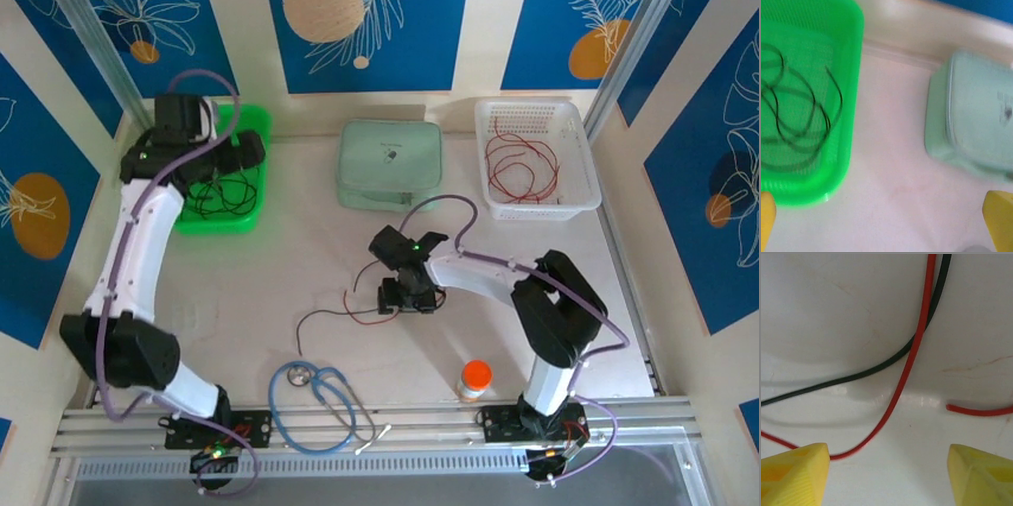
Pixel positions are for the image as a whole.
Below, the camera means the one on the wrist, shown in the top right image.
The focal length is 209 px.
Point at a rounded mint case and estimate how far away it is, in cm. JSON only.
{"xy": [991, 115], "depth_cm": 38.9}
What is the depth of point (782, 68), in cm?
40.0
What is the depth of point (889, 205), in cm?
37.8
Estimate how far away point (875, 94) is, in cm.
44.1
